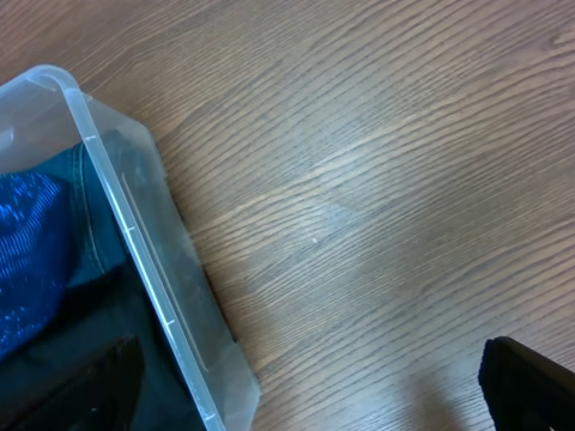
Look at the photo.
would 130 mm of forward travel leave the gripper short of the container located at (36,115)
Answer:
yes
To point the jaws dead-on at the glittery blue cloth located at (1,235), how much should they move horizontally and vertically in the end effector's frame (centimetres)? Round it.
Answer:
27 cm to the left / 8 cm down
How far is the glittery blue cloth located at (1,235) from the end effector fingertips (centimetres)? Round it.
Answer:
about 36 cm
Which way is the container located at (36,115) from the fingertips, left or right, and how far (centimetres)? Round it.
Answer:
26 cm to the left
